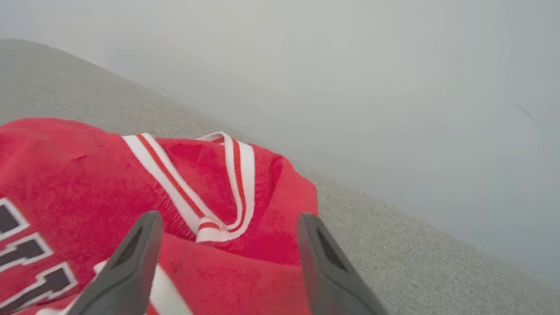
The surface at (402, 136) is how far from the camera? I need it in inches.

The surface at (402, 136) sits about 15.0 in away.

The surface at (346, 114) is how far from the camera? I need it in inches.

The surface at (346, 114) sits about 15.5 in away.

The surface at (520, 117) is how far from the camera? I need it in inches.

The surface at (520, 117) sits about 12.9 in away.

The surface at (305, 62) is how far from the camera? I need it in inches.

The surface at (305, 62) sits about 14.6 in away.

